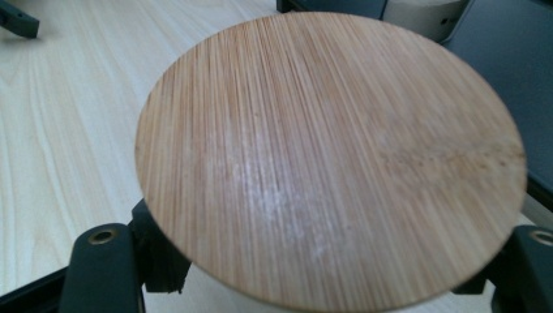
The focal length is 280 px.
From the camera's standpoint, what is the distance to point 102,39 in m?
0.247

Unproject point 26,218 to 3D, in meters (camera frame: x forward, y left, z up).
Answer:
(0.153, 0.136, -0.034)

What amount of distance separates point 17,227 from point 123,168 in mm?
58

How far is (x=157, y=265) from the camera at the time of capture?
75 mm

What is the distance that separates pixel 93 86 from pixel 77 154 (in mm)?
65

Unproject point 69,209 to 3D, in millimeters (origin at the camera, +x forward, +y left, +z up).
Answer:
(156, 114, -29)

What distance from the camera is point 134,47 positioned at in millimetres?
239

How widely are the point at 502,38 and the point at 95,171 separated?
310 millimetres

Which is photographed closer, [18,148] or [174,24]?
[18,148]

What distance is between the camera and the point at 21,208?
6.17 inches

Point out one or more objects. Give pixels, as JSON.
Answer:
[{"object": "bamboo lid", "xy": [326, 157]}]

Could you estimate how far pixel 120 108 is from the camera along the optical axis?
19.8 cm

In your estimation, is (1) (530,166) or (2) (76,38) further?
(2) (76,38)

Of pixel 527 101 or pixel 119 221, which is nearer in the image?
pixel 119 221

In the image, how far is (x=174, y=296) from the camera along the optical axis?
0.131 meters

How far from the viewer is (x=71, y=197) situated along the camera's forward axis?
160mm

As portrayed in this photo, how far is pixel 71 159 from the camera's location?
0.174m

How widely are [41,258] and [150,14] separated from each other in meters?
0.224
